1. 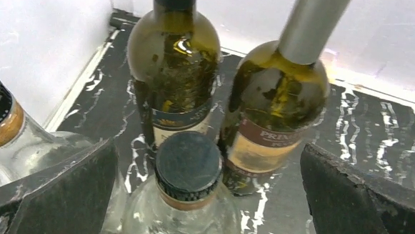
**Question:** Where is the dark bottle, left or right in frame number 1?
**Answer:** right

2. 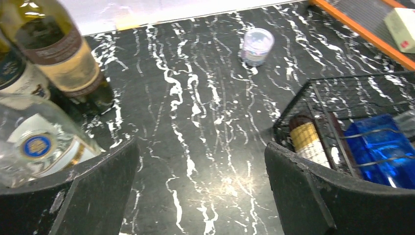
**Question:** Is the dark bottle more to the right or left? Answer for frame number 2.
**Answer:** left

